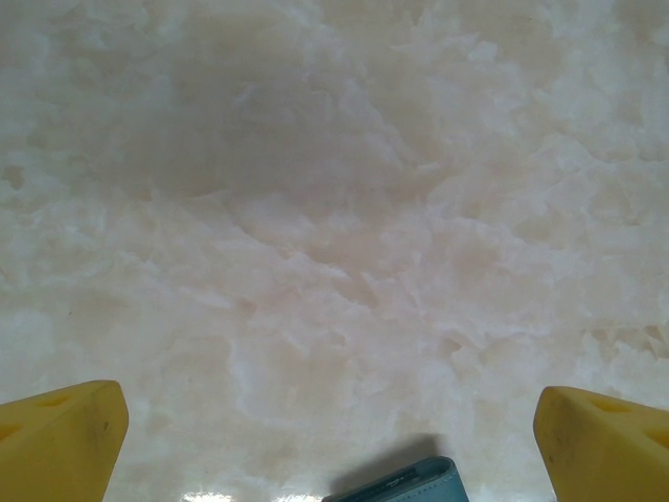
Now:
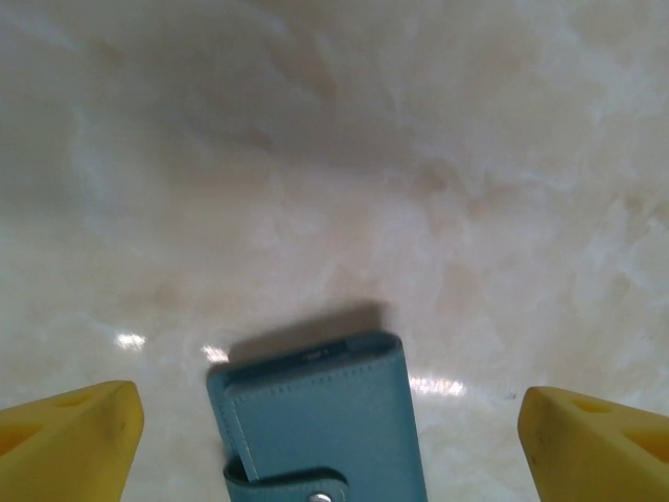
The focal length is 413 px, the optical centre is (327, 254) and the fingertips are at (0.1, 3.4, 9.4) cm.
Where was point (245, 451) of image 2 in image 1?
out of view
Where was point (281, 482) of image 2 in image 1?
out of view
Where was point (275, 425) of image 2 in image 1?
out of view
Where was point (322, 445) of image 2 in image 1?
out of view
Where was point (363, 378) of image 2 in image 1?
[432, 494]
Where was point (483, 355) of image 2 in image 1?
[521, 465]
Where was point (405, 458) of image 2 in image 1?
out of view
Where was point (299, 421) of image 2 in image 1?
out of view
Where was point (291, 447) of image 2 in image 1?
out of view
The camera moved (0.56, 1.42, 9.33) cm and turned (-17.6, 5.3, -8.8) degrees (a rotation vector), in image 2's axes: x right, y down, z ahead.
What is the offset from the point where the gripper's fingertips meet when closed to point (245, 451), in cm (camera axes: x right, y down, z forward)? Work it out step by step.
Match in image 1: out of view, so can't triangulate
Depth by eye: about 15.4 cm
Right of the camera = (x - centre x) * depth / focal length = (245 - 327) * 15.4 / 413 = -3.1 cm
Down from the camera = (y - centre y) * depth / focal length = (451 - 254) * 15.4 / 413 = 7.3 cm
From the fingertips = (right, down, depth) - fingertips = (-3.1, 7.3, 15.4) - (0.1, 3.4, 9.4) = (-3.2, 3.9, 6.0) cm
Between the fingers? no
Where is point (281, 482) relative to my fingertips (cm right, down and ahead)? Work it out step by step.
Match in image 1: out of view, so can't triangulate
Depth by eye: about 15.9 cm
Right of the camera = (x - centre x) * depth / focal length = (281 - 327) * 15.9 / 413 = -1.8 cm
Down from the camera = (y - centre y) * depth / focal length = (482 - 254) * 15.9 / 413 = 8.8 cm
From the fingertips = (right, down, depth) - fingertips = (-1.8, 8.8, 15.9) - (0.1, 3.4, 9.4) = (-1.9, 5.4, 6.5) cm
Between the fingers? no
